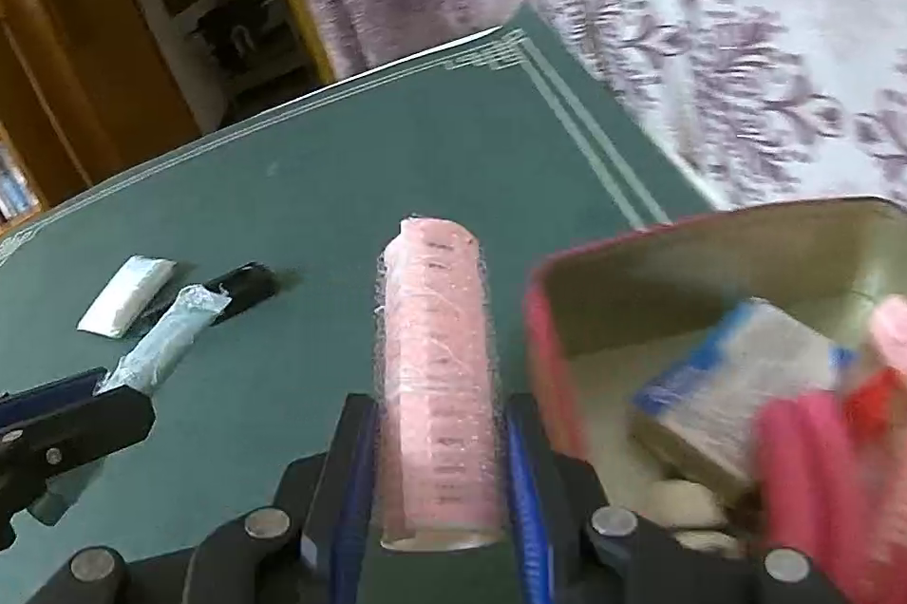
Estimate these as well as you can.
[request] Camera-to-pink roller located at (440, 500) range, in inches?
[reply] 3.8
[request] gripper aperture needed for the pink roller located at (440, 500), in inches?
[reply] 0.9
